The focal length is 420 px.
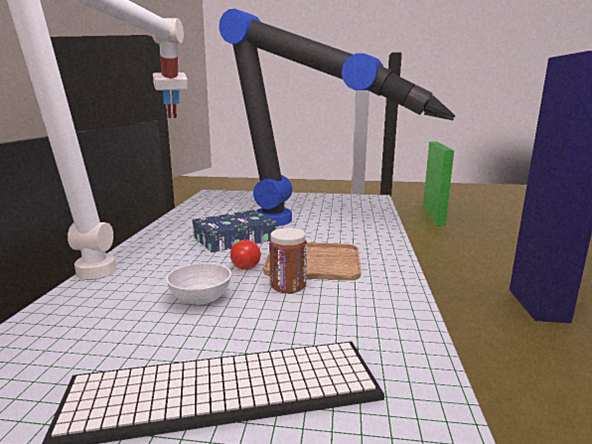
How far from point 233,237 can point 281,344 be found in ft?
1.57

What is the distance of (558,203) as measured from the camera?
1.90 meters

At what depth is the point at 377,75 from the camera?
1.10 meters

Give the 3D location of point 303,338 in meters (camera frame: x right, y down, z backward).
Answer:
(0.013, 0.203, -0.727)

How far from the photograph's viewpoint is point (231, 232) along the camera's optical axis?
1126 mm

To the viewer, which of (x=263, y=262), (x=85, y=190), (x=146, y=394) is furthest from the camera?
(x=263, y=262)

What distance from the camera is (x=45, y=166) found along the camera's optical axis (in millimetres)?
1111

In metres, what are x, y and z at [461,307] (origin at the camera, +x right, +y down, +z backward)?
(0.871, 0.450, -2.209)

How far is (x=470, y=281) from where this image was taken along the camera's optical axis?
2.51 metres

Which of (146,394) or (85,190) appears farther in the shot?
(85,190)

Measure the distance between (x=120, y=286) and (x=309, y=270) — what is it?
429 mm

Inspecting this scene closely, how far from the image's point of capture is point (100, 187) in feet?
4.51

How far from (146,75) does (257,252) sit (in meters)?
1.63

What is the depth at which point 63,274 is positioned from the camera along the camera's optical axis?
1.20m

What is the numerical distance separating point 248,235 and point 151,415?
0.67 m

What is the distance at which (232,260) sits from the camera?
3.226 ft

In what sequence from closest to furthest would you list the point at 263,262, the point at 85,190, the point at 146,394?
the point at 146,394 → the point at 85,190 → the point at 263,262

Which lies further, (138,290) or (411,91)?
(411,91)

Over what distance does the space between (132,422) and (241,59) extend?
1031 millimetres

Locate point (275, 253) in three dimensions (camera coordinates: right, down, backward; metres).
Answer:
(-0.043, 0.066, -0.864)

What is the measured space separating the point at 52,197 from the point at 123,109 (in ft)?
4.16

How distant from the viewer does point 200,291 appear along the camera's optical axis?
79.1 centimetres
